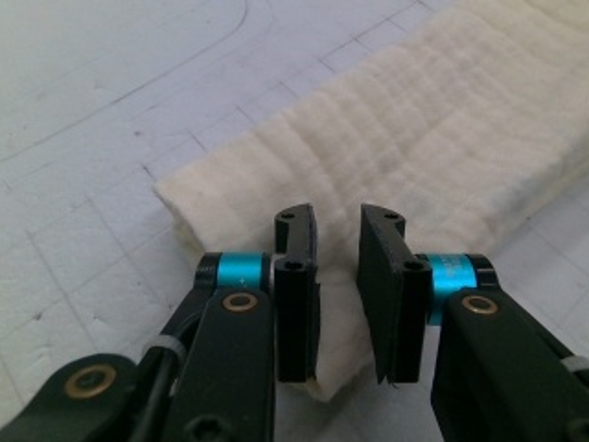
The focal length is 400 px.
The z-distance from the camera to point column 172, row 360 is 61 mm.
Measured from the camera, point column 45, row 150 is 135 mm away.
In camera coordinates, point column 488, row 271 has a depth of 77 mm.
